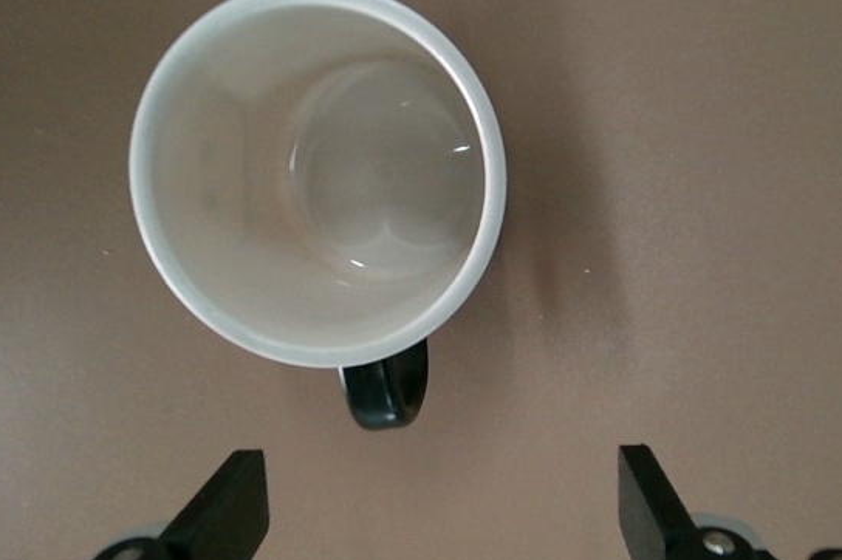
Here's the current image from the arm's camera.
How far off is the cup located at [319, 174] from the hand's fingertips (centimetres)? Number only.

12.2

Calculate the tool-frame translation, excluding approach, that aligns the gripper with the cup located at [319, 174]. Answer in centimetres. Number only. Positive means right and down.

-5.2, -7.6

